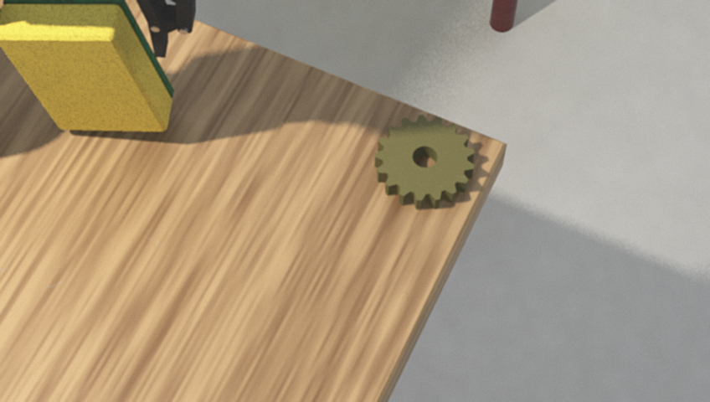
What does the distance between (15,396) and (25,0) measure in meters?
0.217

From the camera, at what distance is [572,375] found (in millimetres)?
1476

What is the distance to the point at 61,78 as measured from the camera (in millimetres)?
820

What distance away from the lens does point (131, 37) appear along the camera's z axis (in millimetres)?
803

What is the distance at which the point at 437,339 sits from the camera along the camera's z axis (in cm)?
149.4

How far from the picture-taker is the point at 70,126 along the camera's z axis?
874 millimetres

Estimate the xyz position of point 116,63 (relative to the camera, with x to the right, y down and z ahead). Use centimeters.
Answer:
(-13.0, -7.5, 79.8)

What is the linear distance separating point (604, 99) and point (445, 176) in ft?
2.659

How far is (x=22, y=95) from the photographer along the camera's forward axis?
2.957 ft

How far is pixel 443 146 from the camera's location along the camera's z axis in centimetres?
87.2

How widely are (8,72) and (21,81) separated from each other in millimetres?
11

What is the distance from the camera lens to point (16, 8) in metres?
0.793

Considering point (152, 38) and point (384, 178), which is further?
point (384, 178)

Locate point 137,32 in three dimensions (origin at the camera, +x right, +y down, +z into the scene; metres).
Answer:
(-0.120, -0.093, 0.812)

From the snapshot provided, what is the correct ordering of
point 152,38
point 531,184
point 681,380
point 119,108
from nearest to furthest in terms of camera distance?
point 152,38
point 119,108
point 681,380
point 531,184

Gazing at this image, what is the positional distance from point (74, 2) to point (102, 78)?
0.155 ft

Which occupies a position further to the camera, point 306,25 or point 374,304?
point 306,25

